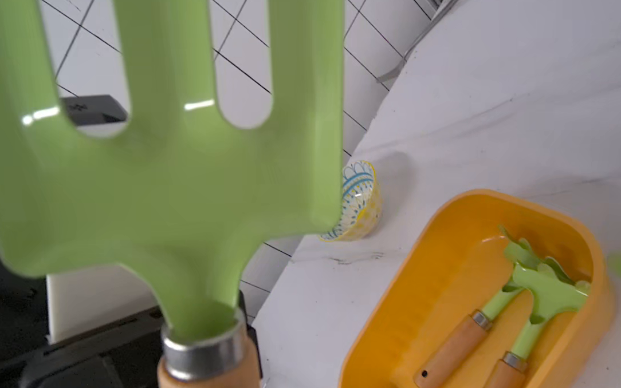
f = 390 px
Q: how much farther is point 401,316 compared to point 483,340
A: 2.2 inches
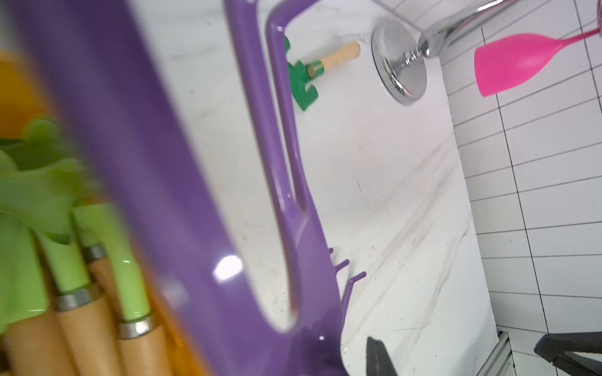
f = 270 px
Q: how much farther is point 478,37 compared to point 582,106
A: 5.6 inches
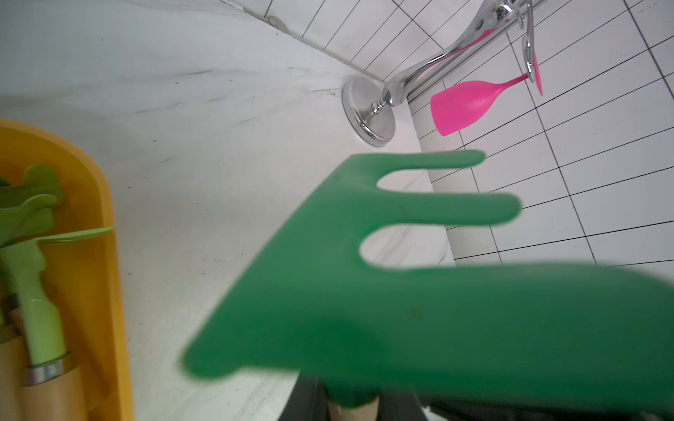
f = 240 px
Q: how much farther is point 208,112 compared to point 142,95
A: 1.7 inches
